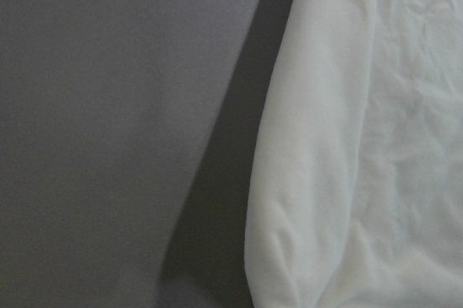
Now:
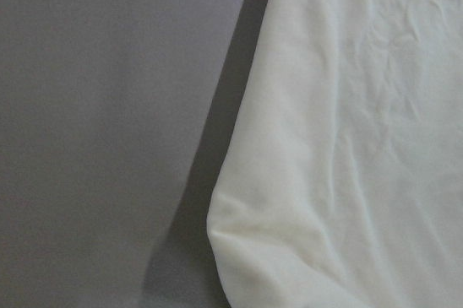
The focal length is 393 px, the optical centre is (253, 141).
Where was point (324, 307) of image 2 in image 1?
out of view
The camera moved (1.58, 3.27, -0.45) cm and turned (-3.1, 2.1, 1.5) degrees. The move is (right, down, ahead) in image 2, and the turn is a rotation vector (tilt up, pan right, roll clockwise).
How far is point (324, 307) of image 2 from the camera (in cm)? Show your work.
Match in image 1: out of view, so can't triangulate
Depth ~ 19.1 cm
